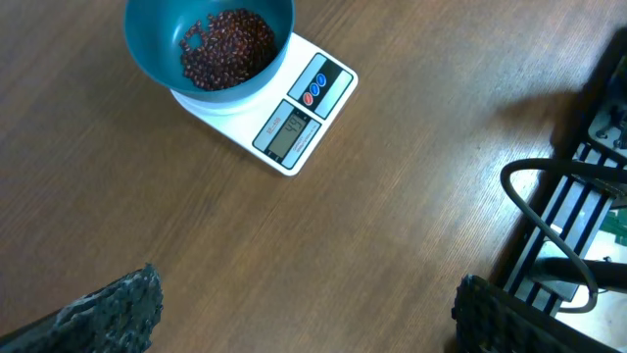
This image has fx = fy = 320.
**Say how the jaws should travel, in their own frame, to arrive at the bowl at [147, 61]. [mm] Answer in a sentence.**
To land the fingertips on the bowl at [147, 61], translate the gripper 169 millimeters to the left, 37 millimeters up and 267 millimeters forward.

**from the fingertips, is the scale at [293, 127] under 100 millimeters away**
no

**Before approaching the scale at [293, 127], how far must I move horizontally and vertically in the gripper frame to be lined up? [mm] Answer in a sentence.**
To center the scale at [293, 127] on the tool axis, the gripper moves 24 millimeters to the left and 42 millimeters down.

